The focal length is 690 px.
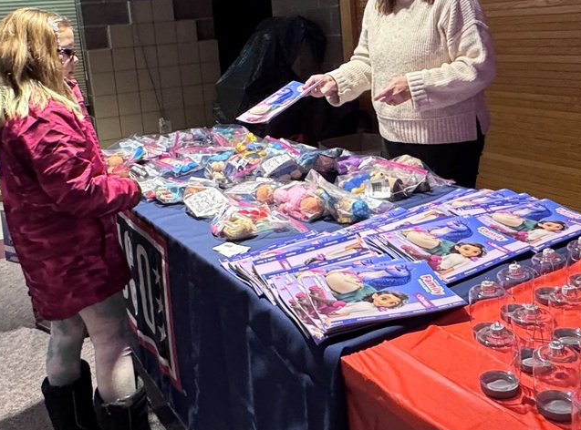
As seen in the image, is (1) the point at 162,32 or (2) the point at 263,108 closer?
(2) the point at 263,108

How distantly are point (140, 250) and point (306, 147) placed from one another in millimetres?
715

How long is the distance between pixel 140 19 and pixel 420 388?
5203mm

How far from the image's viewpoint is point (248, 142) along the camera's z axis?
2634 millimetres

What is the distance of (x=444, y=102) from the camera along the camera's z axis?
212cm

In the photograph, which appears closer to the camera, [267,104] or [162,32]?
[267,104]

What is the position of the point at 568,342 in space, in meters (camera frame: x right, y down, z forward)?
(0.42, 0.19, 1.06)

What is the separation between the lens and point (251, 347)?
4.80ft

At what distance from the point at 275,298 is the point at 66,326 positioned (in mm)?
845

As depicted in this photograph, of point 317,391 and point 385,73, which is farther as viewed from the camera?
point 385,73

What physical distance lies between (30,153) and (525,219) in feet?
3.84

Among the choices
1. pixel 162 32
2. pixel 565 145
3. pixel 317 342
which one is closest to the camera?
pixel 317 342

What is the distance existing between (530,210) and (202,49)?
189 inches

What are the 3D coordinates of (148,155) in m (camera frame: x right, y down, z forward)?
(-0.55, -0.23, 2.69)

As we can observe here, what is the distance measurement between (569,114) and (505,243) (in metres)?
2.12

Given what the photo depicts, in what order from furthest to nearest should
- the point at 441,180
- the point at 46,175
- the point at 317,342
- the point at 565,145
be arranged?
the point at 565,145
the point at 441,180
the point at 46,175
the point at 317,342

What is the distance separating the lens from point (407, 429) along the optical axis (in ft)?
3.37

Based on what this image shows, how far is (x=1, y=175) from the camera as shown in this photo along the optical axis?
69.4 inches

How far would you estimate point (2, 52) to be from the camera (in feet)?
5.63

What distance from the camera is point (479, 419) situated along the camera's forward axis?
954 mm

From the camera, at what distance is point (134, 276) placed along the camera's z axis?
2.32 metres

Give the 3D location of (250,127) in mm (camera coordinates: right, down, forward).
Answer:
(-221, -481, 3801)

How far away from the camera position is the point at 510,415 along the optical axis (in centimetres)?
95
